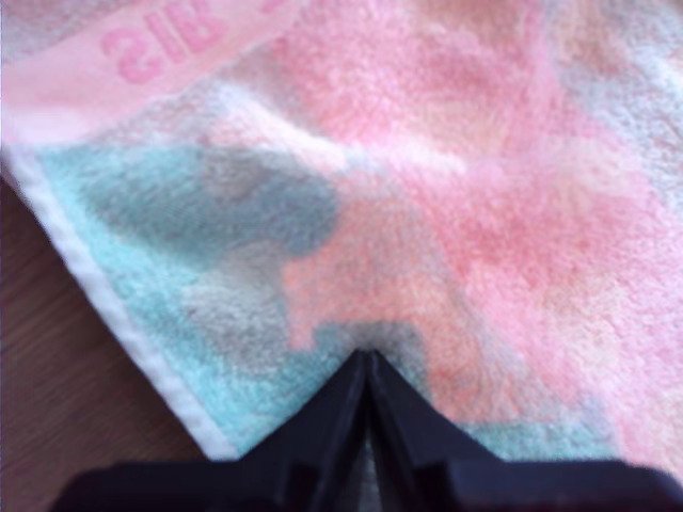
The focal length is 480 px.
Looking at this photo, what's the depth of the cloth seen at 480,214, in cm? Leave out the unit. 13.4
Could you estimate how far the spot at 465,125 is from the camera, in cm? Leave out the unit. 14.1
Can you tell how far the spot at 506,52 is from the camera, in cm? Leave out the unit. 14.6
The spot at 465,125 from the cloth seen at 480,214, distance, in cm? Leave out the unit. 2.8
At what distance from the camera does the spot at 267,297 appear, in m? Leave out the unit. 0.120
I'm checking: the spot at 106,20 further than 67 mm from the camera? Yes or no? yes
